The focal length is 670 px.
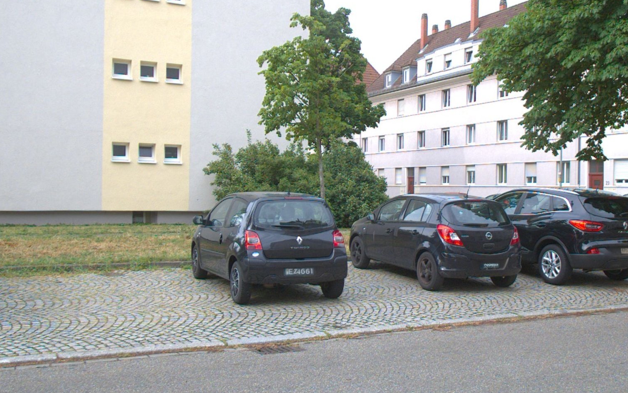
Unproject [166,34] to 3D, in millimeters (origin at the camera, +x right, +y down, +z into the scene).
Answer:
(-5304, -5558, 24304)

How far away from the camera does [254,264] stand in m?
9.00

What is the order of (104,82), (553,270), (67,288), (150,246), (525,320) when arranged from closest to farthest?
(525,320)
(67,288)
(553,270)
(150,246)
(104,82)

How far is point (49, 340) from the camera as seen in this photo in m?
7.27

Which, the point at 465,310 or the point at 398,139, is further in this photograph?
the point at 398,139

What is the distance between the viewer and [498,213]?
36.5 ft

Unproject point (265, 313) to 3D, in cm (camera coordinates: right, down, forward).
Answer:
(-63, 146, 885)

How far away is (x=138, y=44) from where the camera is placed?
23921 mm

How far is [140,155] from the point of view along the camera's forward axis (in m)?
24.4

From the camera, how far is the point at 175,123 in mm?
24479

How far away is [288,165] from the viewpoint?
76.9 feet

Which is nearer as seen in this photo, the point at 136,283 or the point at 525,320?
the point at 525,320

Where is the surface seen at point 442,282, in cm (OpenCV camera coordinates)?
(204, 130, 1058)

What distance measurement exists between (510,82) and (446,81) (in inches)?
1293

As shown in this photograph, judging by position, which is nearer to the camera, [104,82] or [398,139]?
[104,82]

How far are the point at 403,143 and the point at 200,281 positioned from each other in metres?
50.7

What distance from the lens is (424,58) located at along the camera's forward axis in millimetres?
57763

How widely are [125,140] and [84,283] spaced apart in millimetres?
13749

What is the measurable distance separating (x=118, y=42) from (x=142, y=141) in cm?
334

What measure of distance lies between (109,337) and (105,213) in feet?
56.5

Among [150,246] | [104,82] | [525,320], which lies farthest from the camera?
[104,82]

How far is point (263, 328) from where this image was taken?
26.4 feet

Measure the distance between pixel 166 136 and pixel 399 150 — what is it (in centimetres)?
3961
